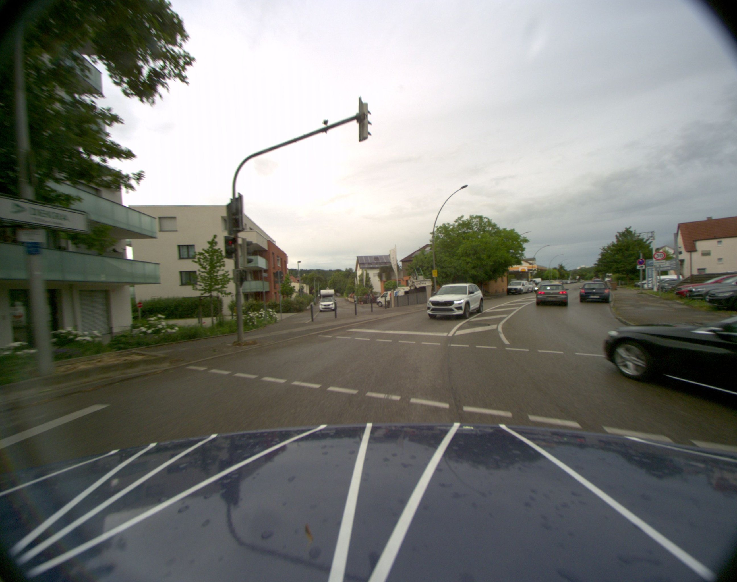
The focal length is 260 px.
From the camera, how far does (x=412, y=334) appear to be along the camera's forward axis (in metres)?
9.41

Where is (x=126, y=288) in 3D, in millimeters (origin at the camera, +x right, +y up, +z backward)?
(-15292, 346, -16287)

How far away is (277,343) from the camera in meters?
8.14

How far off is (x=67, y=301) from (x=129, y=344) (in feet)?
29.8

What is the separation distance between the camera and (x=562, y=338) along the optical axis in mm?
8097

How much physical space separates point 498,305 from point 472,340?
1261 cm

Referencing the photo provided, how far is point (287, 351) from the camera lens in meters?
7.23

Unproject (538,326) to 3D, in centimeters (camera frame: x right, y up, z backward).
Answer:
(662, -129, -1015)

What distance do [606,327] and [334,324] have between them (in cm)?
1085

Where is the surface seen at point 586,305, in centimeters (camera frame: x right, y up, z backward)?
(1418, -78, -1696)

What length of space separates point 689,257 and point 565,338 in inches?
2356

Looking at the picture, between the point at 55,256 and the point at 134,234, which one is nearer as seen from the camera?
the point at 55,256

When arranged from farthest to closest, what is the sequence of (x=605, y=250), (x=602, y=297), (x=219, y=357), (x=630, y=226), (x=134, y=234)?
(x=605, y=250) → (x=630, y=226) → (x=602, y=297) → (x=134, y=234) → (x=219, y=357)

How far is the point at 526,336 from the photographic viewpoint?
844 cm

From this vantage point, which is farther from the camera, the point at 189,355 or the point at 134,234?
the point at 134,234

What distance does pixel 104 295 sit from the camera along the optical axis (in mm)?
14896

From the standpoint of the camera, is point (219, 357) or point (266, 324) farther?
point (266, 324)

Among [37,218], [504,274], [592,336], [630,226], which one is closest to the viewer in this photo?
[37,218]

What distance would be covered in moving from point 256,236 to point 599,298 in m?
31.6

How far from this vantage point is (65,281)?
10736mm

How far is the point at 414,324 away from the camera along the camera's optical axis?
38.7 feet

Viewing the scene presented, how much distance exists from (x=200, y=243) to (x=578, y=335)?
108 feet

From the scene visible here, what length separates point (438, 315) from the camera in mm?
13303
